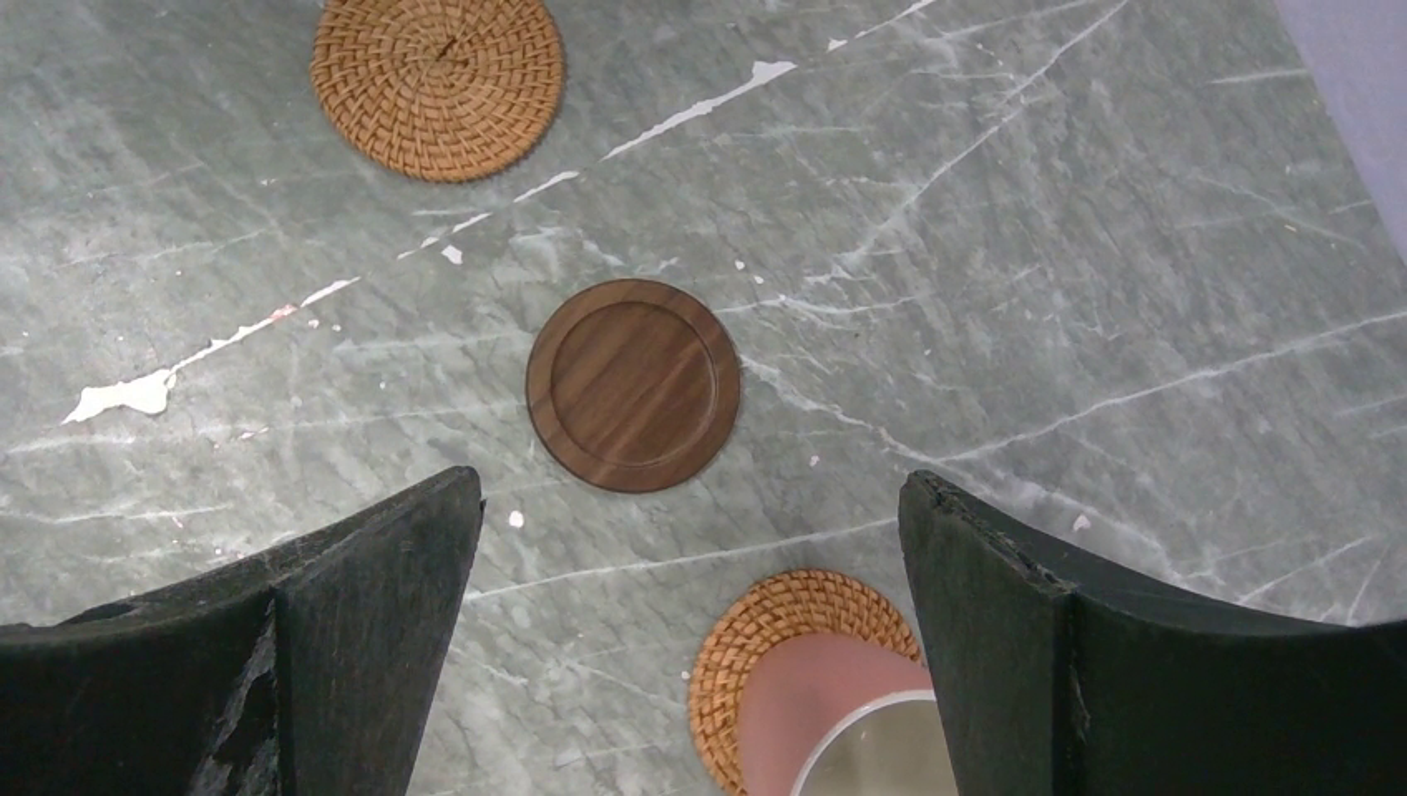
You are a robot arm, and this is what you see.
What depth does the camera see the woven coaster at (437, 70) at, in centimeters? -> 29.5
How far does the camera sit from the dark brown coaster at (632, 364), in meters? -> 0.304
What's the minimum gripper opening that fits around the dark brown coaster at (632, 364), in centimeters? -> 9.0
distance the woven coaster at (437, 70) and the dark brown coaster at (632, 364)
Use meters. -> 0.145
